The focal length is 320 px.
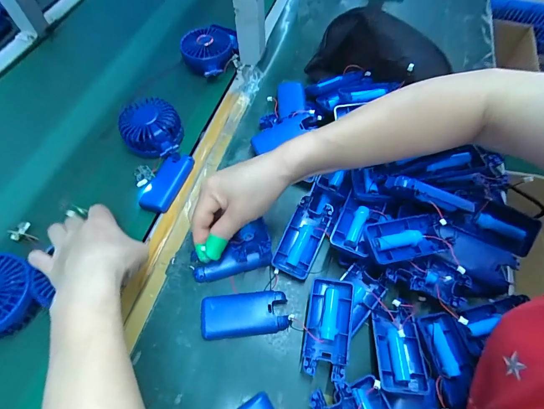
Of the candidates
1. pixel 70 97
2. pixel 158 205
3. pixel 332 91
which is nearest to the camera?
pixel 158 205

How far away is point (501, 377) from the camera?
9.44 inches

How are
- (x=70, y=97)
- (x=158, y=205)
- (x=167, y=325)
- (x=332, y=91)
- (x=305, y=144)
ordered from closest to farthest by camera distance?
(x=305, y=144), (x=167, y=325), (x=158, y=205), (x=332, y=91), (x=70, y=97)

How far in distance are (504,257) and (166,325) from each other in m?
0.375

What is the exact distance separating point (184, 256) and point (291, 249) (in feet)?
0.429

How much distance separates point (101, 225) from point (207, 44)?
36.1 cm

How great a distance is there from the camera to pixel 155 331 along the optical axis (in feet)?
1.144

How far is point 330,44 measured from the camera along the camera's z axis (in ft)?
1.587

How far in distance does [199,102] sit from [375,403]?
1.645 feet

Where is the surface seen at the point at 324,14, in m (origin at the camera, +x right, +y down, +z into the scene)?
(0.106, -0.386, 0.650)

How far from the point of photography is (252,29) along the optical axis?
0.499 meters

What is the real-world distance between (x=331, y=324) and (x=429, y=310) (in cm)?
11.9

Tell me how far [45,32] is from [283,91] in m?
0.477

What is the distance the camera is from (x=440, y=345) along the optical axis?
1.096ft

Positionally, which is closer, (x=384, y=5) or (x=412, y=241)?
(x=412, y=241)

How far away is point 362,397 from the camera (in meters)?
0.304

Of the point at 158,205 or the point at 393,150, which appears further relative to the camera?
the point at 158,205

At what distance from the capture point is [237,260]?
37.3 centimetres

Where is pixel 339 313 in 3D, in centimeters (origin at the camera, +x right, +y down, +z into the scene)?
(7.1, 11.4, 33.5)

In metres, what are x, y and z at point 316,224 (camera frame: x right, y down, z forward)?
(0.054, 0.025, 0.391)

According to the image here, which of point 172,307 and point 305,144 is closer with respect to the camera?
point 305,144

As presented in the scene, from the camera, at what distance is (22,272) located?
0.344 meters

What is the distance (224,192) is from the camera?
0.315 m
